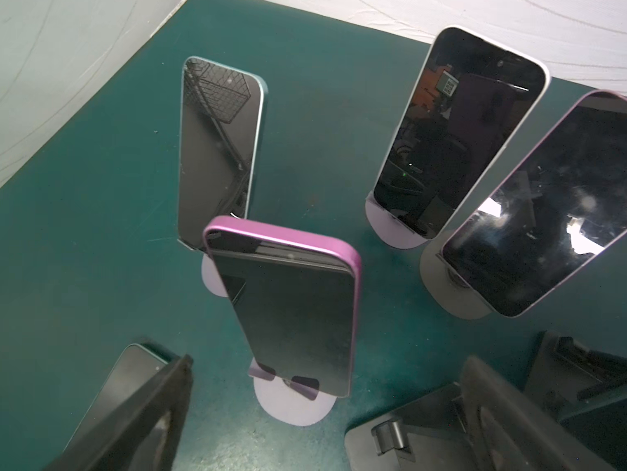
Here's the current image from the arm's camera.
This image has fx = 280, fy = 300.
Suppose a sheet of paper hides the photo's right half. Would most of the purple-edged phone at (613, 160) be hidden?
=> yes
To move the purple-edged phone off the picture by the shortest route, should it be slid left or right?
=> right
